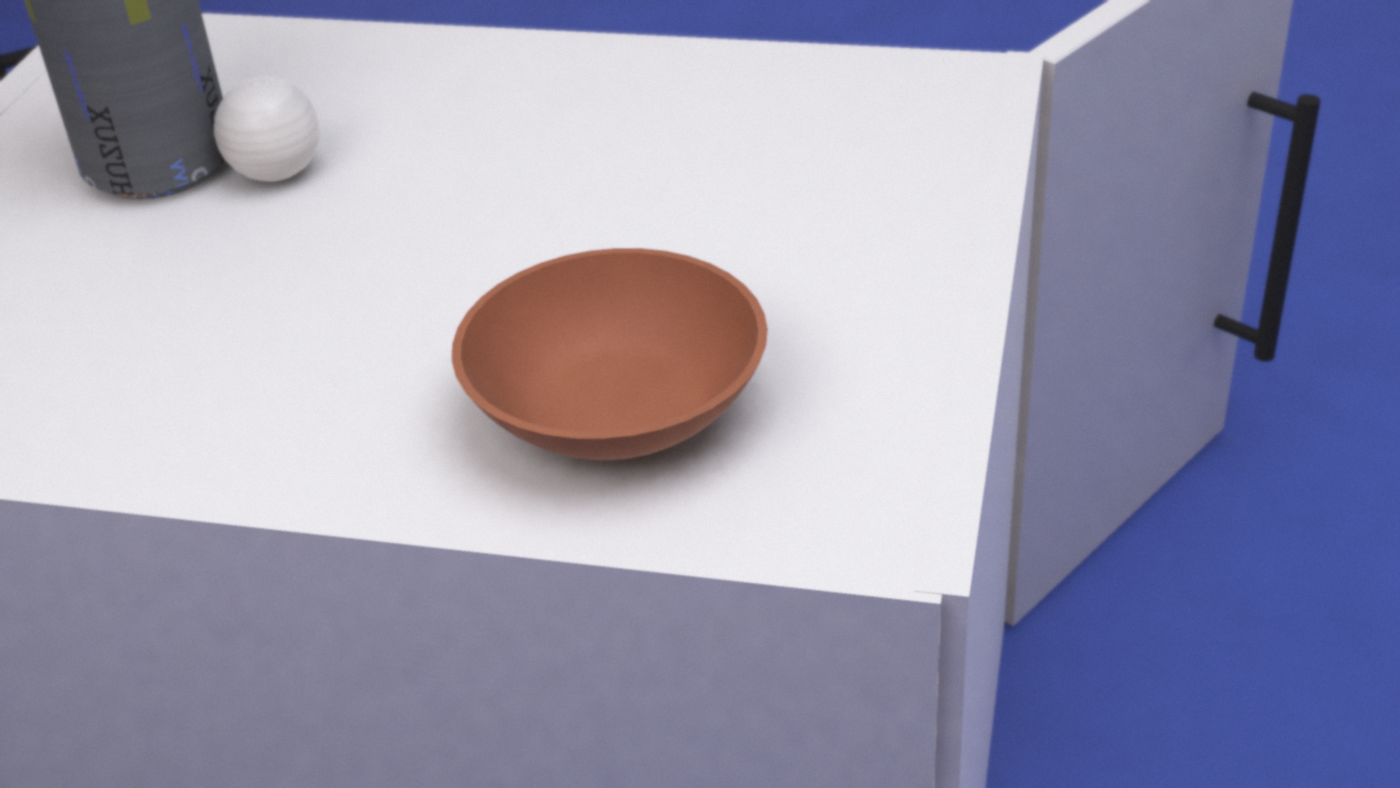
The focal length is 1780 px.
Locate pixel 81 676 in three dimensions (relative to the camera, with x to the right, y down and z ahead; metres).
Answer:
(-0.210, 0.096, 0.605)

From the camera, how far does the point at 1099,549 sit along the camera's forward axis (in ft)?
3.240

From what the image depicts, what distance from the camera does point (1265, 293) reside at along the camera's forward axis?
94.4 cm

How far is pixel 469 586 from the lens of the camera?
1.755 feet

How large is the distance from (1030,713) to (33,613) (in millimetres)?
503

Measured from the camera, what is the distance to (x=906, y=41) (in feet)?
4.798

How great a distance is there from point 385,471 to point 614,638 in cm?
9.0

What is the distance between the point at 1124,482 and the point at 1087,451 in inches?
2.60

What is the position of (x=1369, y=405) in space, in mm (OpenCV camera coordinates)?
(402, 7, 1070)

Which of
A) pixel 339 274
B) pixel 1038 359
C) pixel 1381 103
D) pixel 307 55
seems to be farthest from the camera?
pixel 1381 103

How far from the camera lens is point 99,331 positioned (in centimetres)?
62.4

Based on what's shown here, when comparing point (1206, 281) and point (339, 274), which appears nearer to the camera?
point (339, 274)

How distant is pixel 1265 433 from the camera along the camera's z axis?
1056 mm

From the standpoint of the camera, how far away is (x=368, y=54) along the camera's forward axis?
30.51 inches

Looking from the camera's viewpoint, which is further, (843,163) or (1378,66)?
(1378,66)

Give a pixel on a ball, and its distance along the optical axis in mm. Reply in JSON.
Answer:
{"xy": [267, 129], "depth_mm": 669}

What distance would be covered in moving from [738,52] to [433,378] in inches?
9.47

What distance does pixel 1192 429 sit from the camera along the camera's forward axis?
1.020 m
